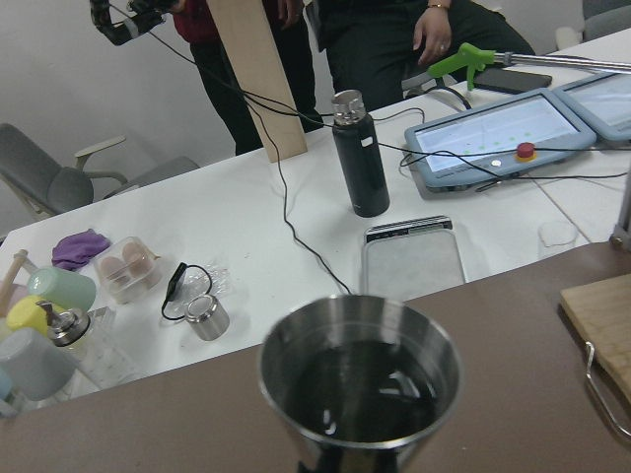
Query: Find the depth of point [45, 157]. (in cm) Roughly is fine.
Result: 167 cm.
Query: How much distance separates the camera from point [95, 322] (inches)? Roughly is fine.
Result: 25 in.
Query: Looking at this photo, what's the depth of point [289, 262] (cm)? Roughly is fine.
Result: 81 cm.
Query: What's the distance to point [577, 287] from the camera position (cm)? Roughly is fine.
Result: 48 cm.
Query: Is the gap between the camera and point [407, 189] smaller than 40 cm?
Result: No.
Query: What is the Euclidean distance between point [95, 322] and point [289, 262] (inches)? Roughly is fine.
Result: 13 in.
